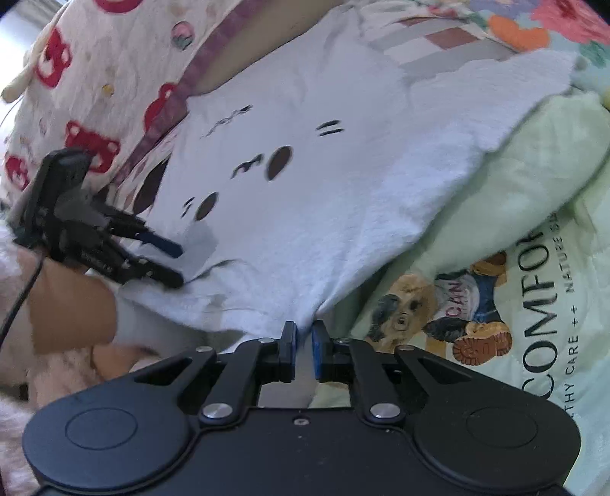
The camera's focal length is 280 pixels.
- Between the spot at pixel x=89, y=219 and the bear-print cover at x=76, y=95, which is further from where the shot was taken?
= bear-print cover at x=76, y=95
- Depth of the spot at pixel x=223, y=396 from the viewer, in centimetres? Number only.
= 6
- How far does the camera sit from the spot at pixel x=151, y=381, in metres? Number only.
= 0.07
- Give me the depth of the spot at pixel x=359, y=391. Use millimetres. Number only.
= 65
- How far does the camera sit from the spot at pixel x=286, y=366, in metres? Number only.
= 0.09
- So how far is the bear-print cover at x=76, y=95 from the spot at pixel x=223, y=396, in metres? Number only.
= 0.98
